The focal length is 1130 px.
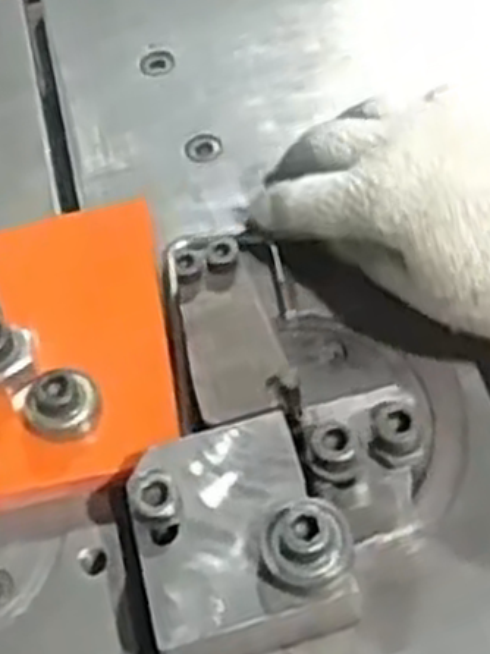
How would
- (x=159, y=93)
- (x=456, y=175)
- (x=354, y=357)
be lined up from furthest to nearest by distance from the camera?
1. (x=159, y=93)
2. (x=354, y=357)
3. (x=456, y=175)

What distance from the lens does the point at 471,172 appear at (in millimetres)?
393

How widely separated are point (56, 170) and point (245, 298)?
130mm

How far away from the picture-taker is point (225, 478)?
15.42 inches

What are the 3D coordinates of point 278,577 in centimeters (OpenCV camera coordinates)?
(1.1, 7.8, 36.5)

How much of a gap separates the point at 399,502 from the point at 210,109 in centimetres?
23.0

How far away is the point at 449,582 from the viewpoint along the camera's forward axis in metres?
0.397

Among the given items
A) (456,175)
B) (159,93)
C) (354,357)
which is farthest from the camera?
(159,93)

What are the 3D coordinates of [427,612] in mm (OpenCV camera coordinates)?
(62, 95, 391)

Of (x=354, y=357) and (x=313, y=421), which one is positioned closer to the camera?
(x=313, y=421)

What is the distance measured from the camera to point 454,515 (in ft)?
1.339

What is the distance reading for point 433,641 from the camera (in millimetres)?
386

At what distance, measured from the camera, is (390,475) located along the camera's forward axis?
1.264 feet

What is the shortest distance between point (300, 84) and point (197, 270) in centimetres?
14.2

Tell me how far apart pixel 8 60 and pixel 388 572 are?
0.322 metres

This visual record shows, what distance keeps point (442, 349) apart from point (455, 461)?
47 mm

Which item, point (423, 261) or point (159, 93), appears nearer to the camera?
point (423, 261)

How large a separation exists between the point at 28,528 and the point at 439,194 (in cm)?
19.1

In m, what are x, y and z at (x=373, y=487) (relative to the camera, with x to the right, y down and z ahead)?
(0.043, 0.053, 0.385)

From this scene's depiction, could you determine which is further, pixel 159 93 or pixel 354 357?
pixel 159 93

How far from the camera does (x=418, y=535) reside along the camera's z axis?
0.404 meters

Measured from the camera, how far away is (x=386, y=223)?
400 millimetres

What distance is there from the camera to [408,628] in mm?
388
